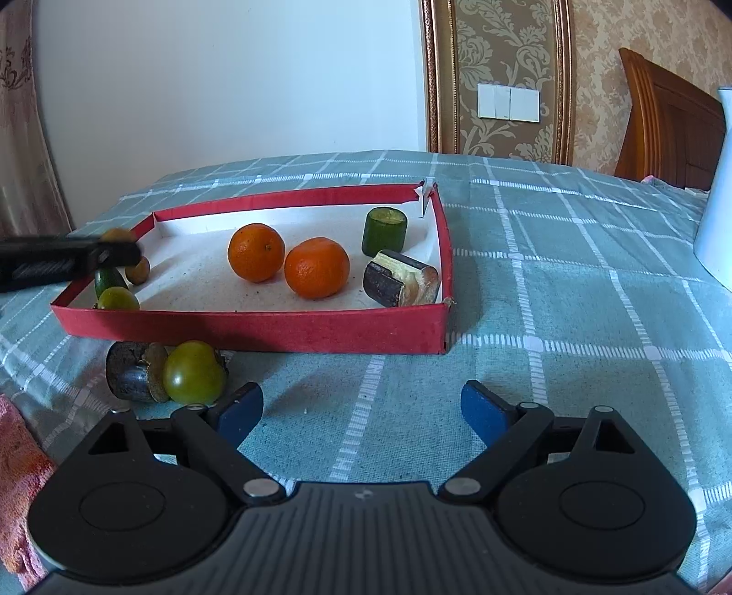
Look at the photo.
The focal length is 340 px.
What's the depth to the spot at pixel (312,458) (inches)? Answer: 5.5 in.
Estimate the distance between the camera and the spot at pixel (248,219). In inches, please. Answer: 13.3 in.
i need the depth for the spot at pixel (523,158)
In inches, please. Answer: 30.5 in.
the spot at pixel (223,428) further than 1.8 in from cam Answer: Yes.
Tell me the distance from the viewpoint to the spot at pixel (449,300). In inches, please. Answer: 6.5 in.
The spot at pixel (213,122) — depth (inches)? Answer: 30.6 in.
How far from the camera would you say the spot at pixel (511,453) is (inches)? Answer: 2.6 in.
